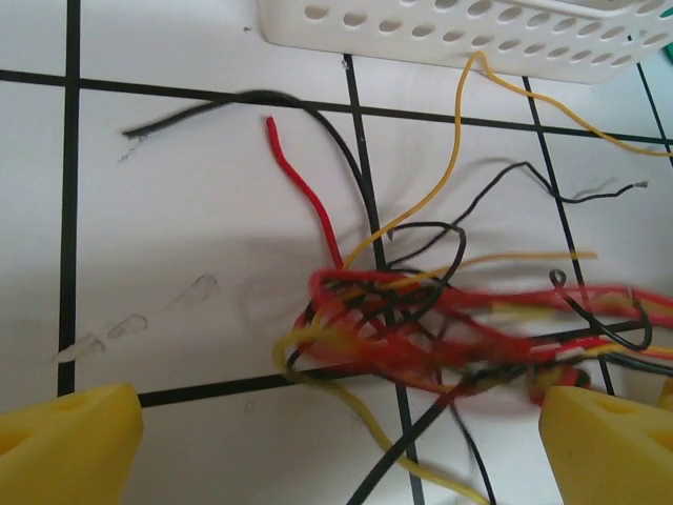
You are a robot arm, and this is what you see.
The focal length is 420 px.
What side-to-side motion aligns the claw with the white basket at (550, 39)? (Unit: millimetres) Right by 90 mm.
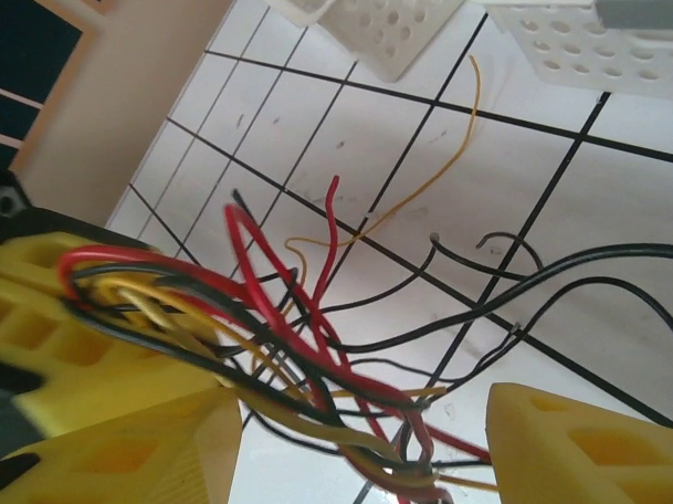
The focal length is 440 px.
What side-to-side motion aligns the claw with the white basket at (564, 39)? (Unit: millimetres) Right by 89 mm.
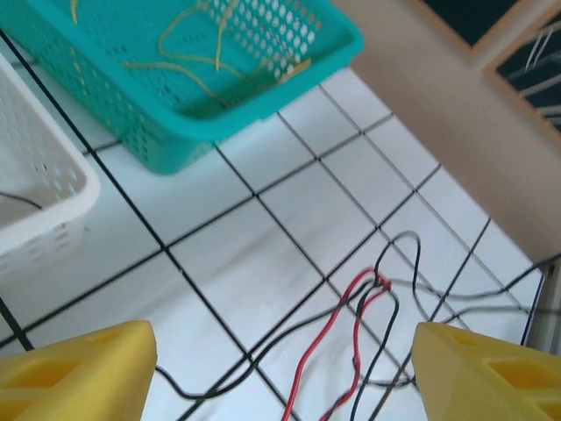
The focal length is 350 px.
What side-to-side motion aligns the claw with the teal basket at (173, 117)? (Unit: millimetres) Left by 60 mm.
